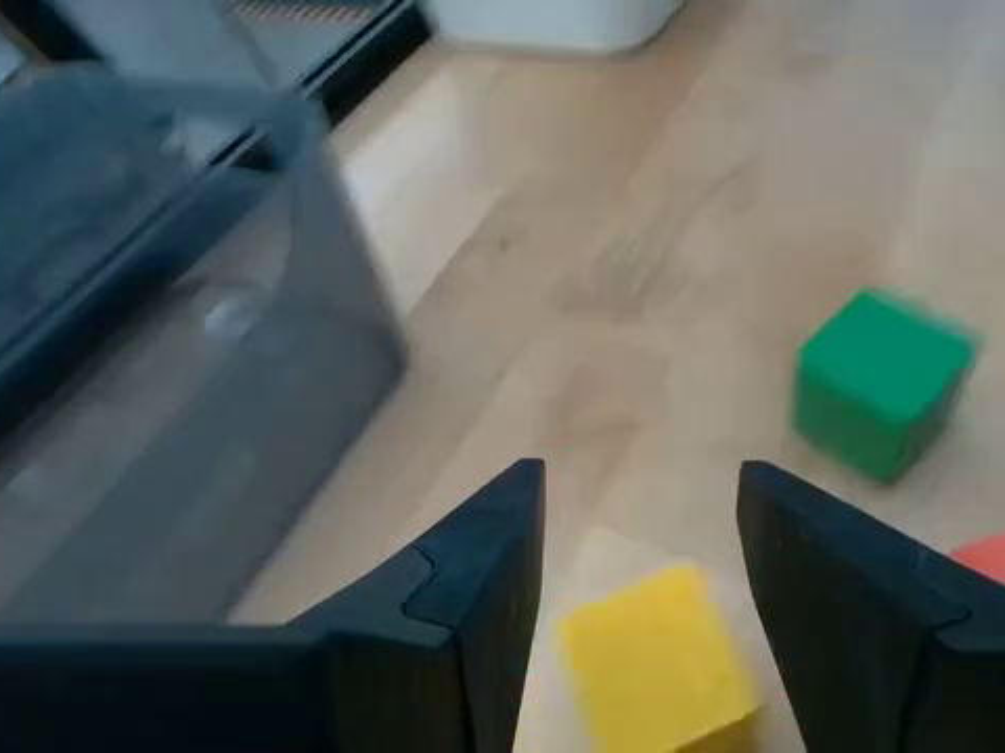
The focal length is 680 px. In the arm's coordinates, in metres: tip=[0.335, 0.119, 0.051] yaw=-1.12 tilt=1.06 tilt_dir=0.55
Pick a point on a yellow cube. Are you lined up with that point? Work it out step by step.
Yellow cube: pixel (658, 653)
Going straight down, the gripper lands at: (657, 575)
Offset right in the image ≈ -0.002 m
Offset up in the image ≈ -0.015 m
Image right, in the arm's axes = (cos(yaw), sin(yaw)) = (cos(-1.12), sin(-1.12)) = (0.436, -0.900)
Image up, in the arm's axes = (-sin(yaw), cos(yaw)) = (0.900, 0.436)
Move = offset right × image right + offset up × image up = -0.002 × (0.436, -0.900) + (-0.015) × (0.900, 0.436) = (-0.014, -0.005) m
Target = tip + move = (0.335, 0.119) + (-0.014, -0.005) = (0.321, 0.114) m
Length of the move = √((-0.014)² + (-0.005)²) = 0.015 m
Lined up (within 0.02 m)? 0.015 < 0.02, so yes
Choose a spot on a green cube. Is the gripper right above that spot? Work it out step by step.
Green cube: pixel (882, 381)
Going straight down, the gripper lands at: (657, 575)
Offset right in the image ≈ 0.052 m
Offset up in the image ≈ 0.039 m
Image right, in the arm's axes = (cos(yaw), sin(yaw)) = (cos(-1.12), sin(-1.12)) = (0.436, -0.900)
Image up, in the arm's axes = (-sin(yaw), cos(yaw)) = (0.900, 0.436)
Move = offset right × image right + offset up × image up = 0.052 × (0.436, -0.900) + 0.039 × (0.900, 0.436) = (0.058, -0.030) m
Target = tip + move = (0.335, 0.119) + (0.058, -0.030) = (0.393, 0.089) m
Length of the move = √(0.058² + (-0.030)²) = 0.065 m
Lined up (within 0.02 m)? 0.065 ≥ 0.02, so no
